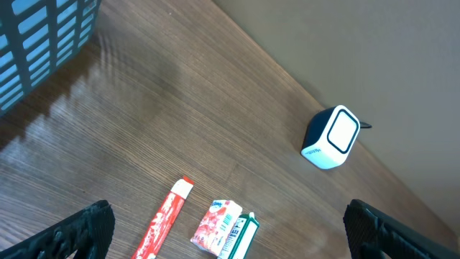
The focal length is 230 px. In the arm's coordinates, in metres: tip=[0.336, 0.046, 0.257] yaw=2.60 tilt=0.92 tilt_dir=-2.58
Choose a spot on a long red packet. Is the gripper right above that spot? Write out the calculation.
Long red packet: pixel (165, 216)
Spot straight below the gripper: (126, 209)
Gap right in the image: about 0.052 m
Gap up in the image: about -0.009 m
Image right, in the arm's axes = (cos(yaw), sin(yaw)) = (cos(2.60), sin(2.60)) = (-0.857, 0.516)
Image up, in the arm's axes = (-sin(yaw), cos(yaw)) = (-0.516, -0.857)
Move = gap right * image right + gap up * image up = 0.052 * (-0.857, 0.516) + (-0.009) * (-0.516, -0.857) = (-0.040, 0.035) m
New position = tip + move = (0.336, 0.046) + (-0.040, 0.035) = (0.296, 0.081) m
Distance to move = sqrt((-0.040)^2 + 0.035^2) = 0.053 m
Lined up (within 0.02 m)? 0.053 >= 0.02, so no
